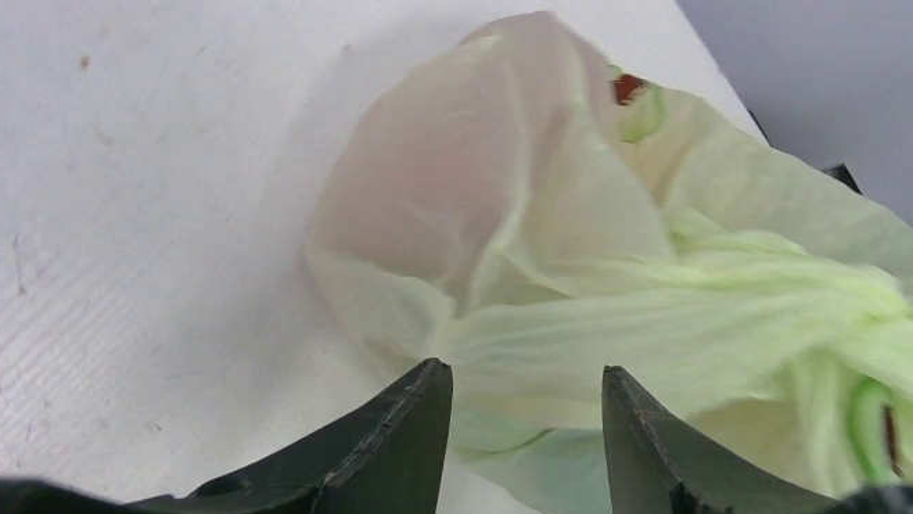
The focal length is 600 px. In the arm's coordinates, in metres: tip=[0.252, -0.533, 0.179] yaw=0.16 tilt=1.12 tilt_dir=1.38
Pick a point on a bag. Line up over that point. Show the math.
Bag: at (561, 230)
Spot straight below the gripper: (341, 375)
Error right in the picture ≈ 0.040 m
Error up in the picture ≈ 0.050 m
Picture right, in the arm's axes = (cos(yaw), sin(yaw)) = (cos(0.16), sin(0.16)) = (0.987, 0.159)
Picture up, in the arm's axes = (-sin(yaw), cos(yaw)) = (-0.159, 0.987)
Move = error right × picture right + error up × picture up = 0.040 × (0.987, 0.159) + 0.050 × (-0.159, 0.987) = (0.032, 0.056) m
Goal = tip + move = (0.252, -0.533) + (0.032, 0.056) = (0.284, -0.477) m
Distance to move = √(0.032² + 0.056²) = 0.064 m
Lined up before the move (within 0.02 m)? 0.064 ≥ 0.02, so no
